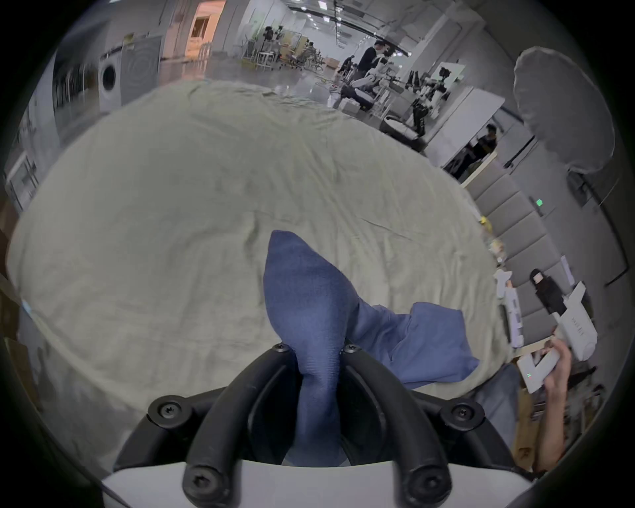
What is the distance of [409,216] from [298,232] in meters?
0.339

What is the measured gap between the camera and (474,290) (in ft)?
1.493

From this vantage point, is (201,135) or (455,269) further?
(455,269)

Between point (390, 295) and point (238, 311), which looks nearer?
point (238, 311)

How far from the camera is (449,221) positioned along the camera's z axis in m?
0.596

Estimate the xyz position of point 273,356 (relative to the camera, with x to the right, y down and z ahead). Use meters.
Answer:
(-0.022, 0.050, 0.083)

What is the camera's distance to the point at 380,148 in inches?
26.66

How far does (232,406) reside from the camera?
47mm

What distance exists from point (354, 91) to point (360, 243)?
3.898 metres

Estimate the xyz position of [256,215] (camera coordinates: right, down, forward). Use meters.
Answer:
(-0.098, -0.063, 0.290)

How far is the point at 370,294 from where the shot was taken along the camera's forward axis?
298 mm

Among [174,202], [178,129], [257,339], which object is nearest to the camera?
[257,339]

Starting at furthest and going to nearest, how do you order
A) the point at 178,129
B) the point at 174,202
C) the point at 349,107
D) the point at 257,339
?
the point at 349,107
the point at 178,129
the point at 174,202
the point at 257,339

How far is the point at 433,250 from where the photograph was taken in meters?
0.443

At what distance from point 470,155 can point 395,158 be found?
383.3 cm

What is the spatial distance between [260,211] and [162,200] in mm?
174

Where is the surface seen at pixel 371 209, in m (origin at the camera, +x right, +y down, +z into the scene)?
(0.124, -0.105, 0.414)

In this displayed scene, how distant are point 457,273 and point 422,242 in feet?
0.524

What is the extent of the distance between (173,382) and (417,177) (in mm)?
928

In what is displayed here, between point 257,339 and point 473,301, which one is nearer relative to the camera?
point 257,339

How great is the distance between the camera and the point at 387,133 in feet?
7.291

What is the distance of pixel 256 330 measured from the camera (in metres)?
0.210

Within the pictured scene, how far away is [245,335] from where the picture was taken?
0.203 m
